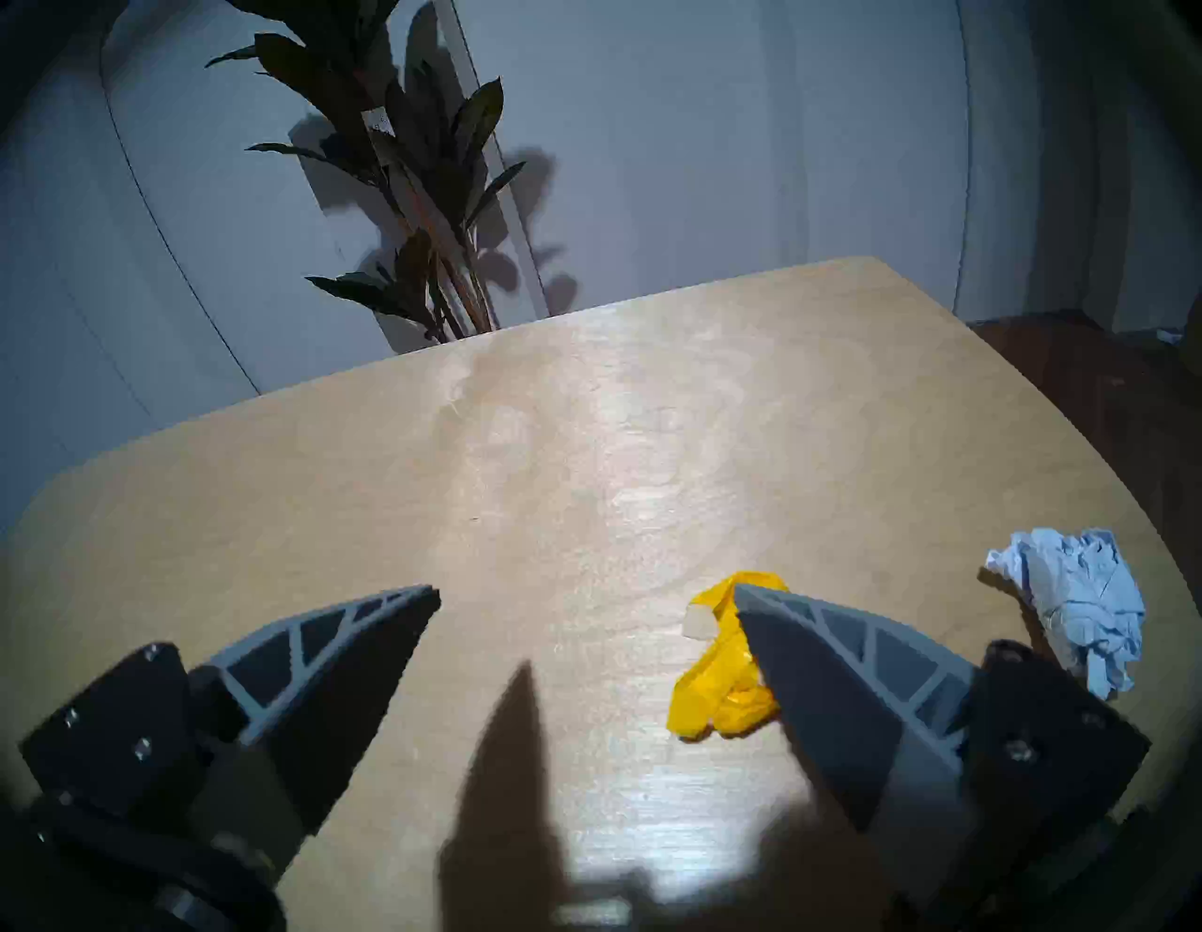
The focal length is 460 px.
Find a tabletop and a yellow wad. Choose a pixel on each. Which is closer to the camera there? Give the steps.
Tabletop: pixel (586, 456), depth ≈ 23.4 cm
Yellow wad: pixel (723, 678), depth ≈ 11.6 cm
Comparison: 11.6 < 23.4
Closer: yellow wad
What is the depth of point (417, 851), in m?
0.115
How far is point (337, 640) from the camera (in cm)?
8.0
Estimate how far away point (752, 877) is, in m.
0.094
